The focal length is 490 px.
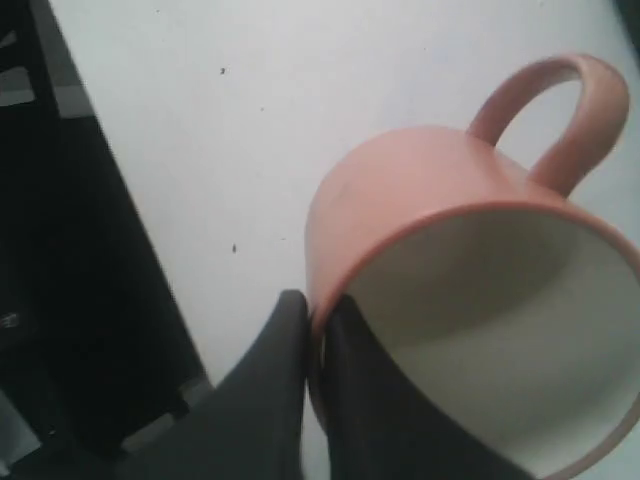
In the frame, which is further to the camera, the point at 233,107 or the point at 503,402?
the point at 233,107

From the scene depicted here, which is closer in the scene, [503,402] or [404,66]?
[503,402]

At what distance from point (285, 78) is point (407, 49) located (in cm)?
7.2

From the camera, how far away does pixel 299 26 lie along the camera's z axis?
28.8cm

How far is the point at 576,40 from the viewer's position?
26.8 centimetres

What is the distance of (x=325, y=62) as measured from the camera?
11.22 inches

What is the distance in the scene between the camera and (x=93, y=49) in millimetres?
305

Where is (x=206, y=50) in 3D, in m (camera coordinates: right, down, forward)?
(-0.067, -0.101, 0.297)

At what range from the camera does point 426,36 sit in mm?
276

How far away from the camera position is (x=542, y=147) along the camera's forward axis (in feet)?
0.90

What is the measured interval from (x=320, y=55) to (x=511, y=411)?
21.5cm

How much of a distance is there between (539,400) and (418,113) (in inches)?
6.98

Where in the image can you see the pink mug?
[431,200]

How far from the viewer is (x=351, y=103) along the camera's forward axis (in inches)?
11.13

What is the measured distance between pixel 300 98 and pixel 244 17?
5.9 centimetres

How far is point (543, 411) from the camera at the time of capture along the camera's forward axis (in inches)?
5.38

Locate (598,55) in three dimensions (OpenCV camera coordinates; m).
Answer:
(0.151, -0.088, 0.268)

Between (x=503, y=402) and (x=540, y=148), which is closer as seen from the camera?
(x=503, y=402)
